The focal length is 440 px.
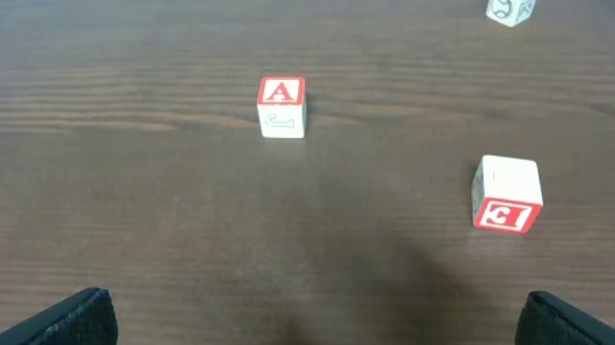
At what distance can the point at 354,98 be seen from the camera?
0.333 meters

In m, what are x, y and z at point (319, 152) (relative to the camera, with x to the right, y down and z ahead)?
(0.008, -0.014, 0.299)

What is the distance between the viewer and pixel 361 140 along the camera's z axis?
12.00 inches

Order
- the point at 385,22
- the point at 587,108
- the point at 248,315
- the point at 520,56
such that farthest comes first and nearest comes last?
1. the point at 385,22
2. the point at 520,56
3. the point at 587,108
4. the point at 248,315

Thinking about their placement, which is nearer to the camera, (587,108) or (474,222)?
(474,222)

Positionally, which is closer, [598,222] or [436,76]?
[598,222]

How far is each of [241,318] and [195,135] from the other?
0.141 m

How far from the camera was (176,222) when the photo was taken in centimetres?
26.7

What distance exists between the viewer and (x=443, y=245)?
24.8 centimetres

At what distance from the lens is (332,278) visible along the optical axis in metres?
0.239

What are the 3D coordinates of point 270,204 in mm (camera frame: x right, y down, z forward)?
(-23, 20, 272)

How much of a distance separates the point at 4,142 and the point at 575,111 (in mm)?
415

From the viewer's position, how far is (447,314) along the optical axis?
8.78 inches

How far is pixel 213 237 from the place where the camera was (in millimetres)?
259

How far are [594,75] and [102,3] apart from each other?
18.26 inches

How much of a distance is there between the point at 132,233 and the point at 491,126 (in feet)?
0.812

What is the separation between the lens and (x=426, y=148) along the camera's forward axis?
297 mm

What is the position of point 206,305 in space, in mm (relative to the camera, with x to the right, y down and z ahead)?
(-53, 69, 233)

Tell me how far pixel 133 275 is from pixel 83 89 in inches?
7.38

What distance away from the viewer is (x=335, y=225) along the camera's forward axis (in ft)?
0.854

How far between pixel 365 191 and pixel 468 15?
0.232 metres

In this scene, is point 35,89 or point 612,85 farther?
point 35,89

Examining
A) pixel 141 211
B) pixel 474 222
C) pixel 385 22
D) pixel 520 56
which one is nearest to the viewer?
pixel 474 222
